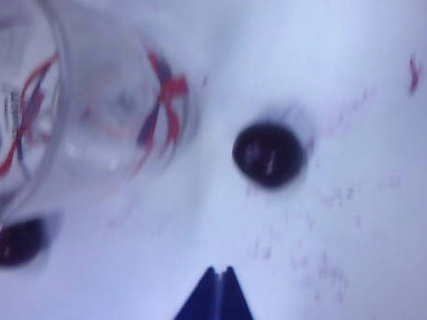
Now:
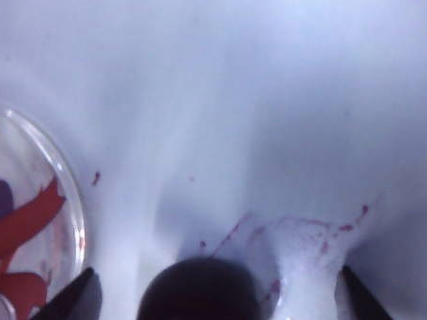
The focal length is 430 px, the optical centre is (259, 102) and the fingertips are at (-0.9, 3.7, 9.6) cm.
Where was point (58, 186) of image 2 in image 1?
[185, 82]
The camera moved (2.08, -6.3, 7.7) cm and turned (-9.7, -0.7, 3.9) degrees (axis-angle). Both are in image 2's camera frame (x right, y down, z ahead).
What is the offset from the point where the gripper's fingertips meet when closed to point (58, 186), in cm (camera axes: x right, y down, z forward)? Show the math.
In image 1: (185, 82)
Lens distortion: small
Corrected for the turn = (185, 82) rotated by (9.7, 0.7, -3.9) degrees = (185, 13)
Disparity in y = 13 - 186 = -173 px
Pixels from centre = 13 - 102 = -89 px
Depth = (focal length × move down - pixels from centre × move ahead) / disparity = (430 × (-6.3) - (-89) × 7.7) / (-173) = (-2709 - (-685.3)) / (-173) = -2023.7 / (-173) = 11.7 cm
Right of the camera = (x - centre x) × depth / focal length = (58 - 259) × 11.7 / 430 = -5.5 cm
Down from the camera = (y - centre y) × depth / focal length = (186 - 102) × 11.7 / 430 = 2.3 cm
From the fingertips = (right, down, depth) - fingertips = (-5.5, 2.3, 11.7) - (-0.9, 3.7, 9.6) = (-4.6, -1.4, 2.1) cm
Between the fingers? no
